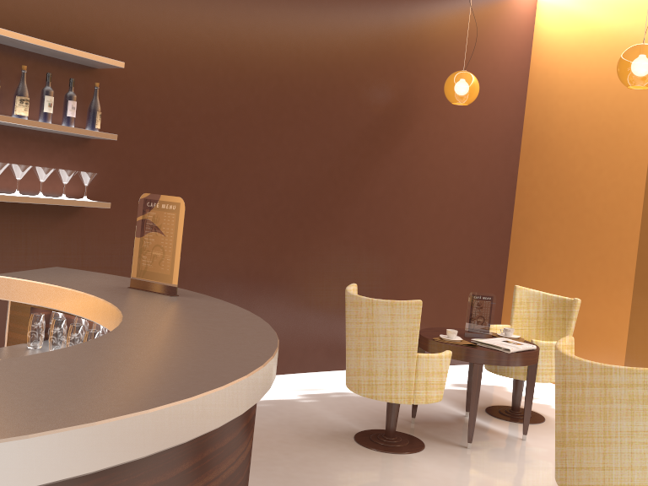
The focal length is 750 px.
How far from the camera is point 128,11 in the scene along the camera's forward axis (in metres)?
4.88

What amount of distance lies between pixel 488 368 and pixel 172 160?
293 centimetres

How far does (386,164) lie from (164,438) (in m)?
5.21

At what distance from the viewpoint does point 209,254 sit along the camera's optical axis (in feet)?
18.4

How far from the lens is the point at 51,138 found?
15.0ft

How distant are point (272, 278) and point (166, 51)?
1954mm

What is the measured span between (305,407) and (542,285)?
277 cm

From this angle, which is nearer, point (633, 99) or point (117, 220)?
point (117, 220)

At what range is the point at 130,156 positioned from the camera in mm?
5032

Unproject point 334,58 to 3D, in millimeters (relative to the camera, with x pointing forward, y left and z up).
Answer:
(6183, -88, 1533)

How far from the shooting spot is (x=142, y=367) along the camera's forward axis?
6.23ft

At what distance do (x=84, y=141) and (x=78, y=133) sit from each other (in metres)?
0.34

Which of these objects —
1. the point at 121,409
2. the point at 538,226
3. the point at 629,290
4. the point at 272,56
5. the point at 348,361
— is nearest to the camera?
the point at 121,409

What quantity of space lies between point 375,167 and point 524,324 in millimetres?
1862

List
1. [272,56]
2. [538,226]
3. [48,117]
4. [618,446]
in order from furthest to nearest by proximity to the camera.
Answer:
[538,226] → [272,56] → [48,117] → [618,446]

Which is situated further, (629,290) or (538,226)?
(538,226)

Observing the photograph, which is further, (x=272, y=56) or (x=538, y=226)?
(x=538, y=226)

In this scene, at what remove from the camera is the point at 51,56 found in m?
4.46

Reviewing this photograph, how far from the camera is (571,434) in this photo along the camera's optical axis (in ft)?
11.0

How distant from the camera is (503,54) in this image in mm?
7217

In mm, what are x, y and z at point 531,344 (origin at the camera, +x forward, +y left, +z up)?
(5434, -1519, -742)

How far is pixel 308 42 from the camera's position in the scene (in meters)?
6.00

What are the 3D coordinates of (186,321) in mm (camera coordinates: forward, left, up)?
(2592, 469, -270)
